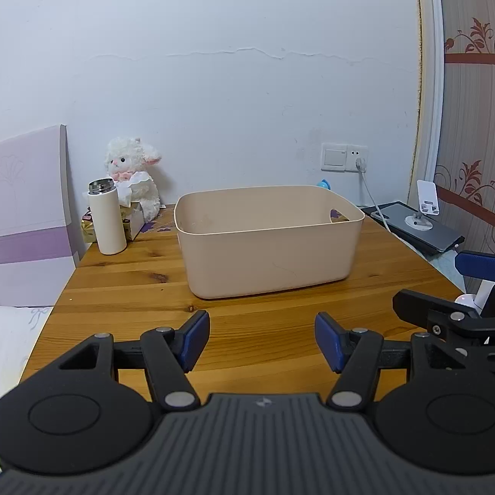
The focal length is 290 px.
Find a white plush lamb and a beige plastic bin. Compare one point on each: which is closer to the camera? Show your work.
White plush lamb: at (134, 175), depth ≈ 65.0 cm
Beige plastic bin: at (267, 248), depth ≈ 39.1 cm
Depths: 39.1 < 65.0
Closer to the camera: beige plastic bin
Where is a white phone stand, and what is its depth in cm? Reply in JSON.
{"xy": [425, 225], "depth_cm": 81.9}
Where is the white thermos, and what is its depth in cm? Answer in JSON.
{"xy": [107, 217], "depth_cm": 51.0}
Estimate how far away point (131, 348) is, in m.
0.089
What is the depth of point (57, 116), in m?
0.601
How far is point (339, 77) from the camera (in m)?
0.756
